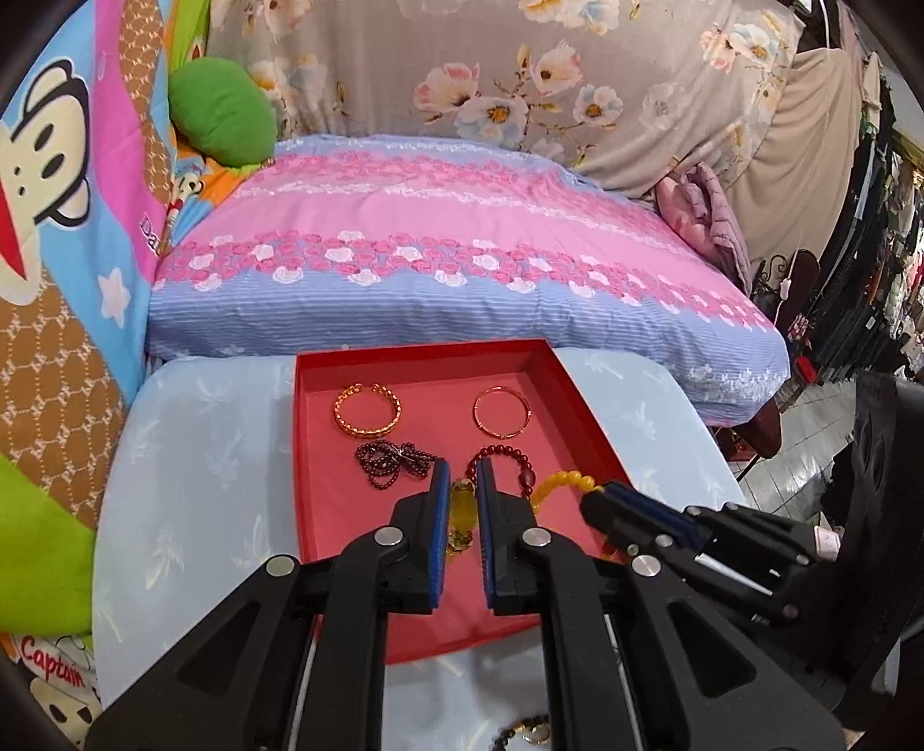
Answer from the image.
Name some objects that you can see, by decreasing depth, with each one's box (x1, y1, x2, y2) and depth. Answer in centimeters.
pink folded blanket: [655, 162, 751, 296], 83.5 cm
pink floral bedding: [148, 136, 788, 425], 43.4 cm
red tray: [293, 340, 628, 663], 34.4 cm
dark red bead bracelet: [466, 444, 536, 500], 28.8 cm
dark brown bead necklace: [356, 439, 437, 490], 27.6 cm
gold bracelet: [530, 470, 600, 514], 15.5 cm

